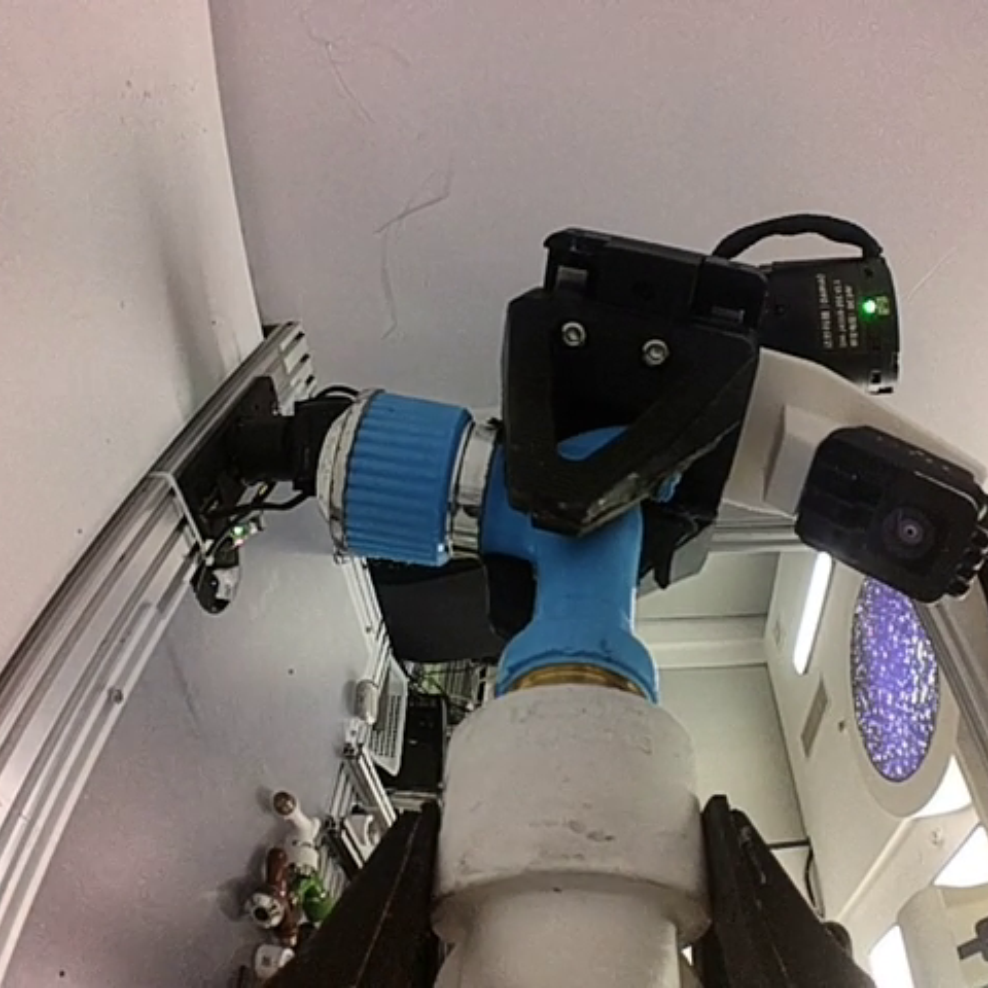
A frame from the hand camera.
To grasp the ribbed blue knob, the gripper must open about 2.1 centimetres.
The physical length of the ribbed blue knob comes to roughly 3.4 centimetres.
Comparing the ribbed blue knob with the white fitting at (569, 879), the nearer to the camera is the white fitting.
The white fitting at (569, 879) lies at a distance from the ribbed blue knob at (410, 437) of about 9.3 centimetres.
